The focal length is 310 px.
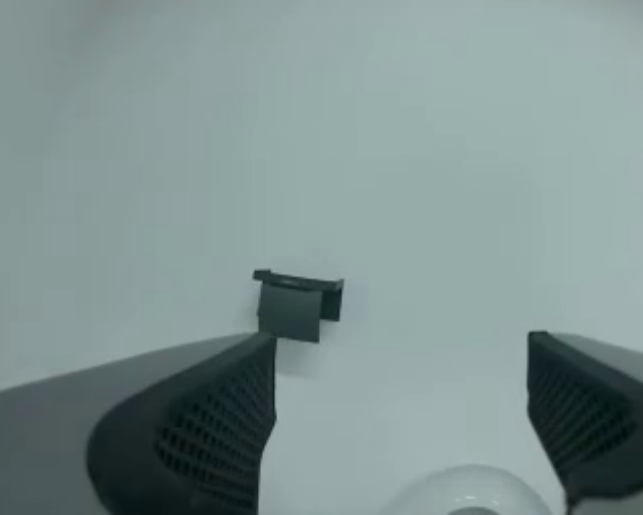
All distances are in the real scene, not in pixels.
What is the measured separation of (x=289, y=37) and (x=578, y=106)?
0.890 m

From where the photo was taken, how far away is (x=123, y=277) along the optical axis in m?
0.841

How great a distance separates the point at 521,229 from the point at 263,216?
0.633 meters

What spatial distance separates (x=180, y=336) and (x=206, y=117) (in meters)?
0.584

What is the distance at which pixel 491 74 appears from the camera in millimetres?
654

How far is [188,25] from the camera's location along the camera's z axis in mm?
862

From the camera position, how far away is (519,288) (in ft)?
2.074

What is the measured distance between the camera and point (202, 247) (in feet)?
2.606

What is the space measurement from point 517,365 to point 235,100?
3.291ft

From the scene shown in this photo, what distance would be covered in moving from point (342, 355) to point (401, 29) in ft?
2.937

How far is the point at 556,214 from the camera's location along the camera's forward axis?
0.613 metres

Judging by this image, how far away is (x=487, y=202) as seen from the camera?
0.653 m

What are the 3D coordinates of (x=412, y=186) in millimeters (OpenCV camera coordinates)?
(212, -167, 692)

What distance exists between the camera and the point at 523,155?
63.4 cm

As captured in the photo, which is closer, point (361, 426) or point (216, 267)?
point (361, 426)

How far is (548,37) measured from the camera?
2.014 feet

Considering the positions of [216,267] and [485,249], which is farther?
[216,267]

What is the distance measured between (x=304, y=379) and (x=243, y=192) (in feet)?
1.545

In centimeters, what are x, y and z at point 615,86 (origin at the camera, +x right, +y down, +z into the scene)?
(88.6, -49.7, 56.4)

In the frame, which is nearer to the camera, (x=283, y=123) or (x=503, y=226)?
(x=503, y=226)

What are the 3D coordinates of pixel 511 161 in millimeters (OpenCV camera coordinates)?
(470, -229, 641)
